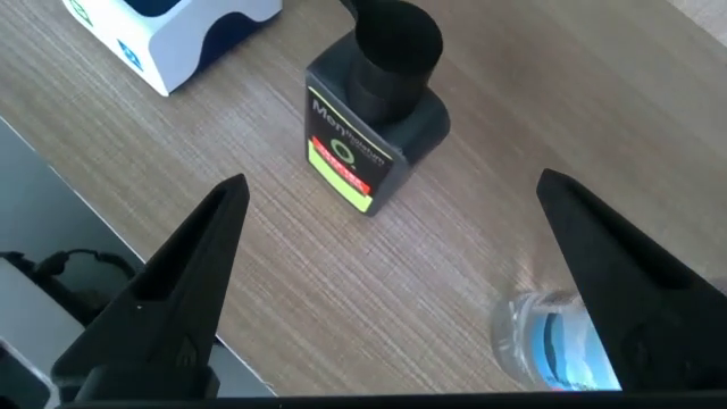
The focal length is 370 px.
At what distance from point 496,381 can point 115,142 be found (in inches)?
10.90

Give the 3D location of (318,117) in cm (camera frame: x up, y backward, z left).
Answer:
(3.8, -16.8, 1.9)

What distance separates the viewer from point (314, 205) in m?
0.24

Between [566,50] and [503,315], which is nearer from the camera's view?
[503,315]

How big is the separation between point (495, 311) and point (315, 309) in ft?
0.38

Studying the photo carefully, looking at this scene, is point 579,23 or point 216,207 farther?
point 579,23

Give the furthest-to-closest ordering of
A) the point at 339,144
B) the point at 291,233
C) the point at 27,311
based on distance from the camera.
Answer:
the point at 27,311, the point at 291,233, the point at 339,144

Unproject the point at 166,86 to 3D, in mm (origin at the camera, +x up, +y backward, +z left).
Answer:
(72, -229, 121)

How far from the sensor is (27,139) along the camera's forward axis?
222mm

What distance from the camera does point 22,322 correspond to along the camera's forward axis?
62.2 centimetres

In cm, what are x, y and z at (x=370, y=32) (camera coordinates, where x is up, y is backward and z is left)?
(5.5, -12.0, -0.3)

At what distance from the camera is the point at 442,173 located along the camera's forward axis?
259 mm

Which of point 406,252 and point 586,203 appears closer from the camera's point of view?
point 586,203

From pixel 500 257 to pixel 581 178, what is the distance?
0.09 m

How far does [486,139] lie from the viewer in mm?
272

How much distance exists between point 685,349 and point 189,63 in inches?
10.27

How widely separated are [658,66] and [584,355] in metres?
0.29

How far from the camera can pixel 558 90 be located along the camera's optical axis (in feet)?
0.97

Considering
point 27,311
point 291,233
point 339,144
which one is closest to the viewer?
point 339,144

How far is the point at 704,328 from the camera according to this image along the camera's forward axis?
66mm

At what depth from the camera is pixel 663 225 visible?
27.4 centimetres

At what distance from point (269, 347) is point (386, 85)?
161mm

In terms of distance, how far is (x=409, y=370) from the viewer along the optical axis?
0.22 metres
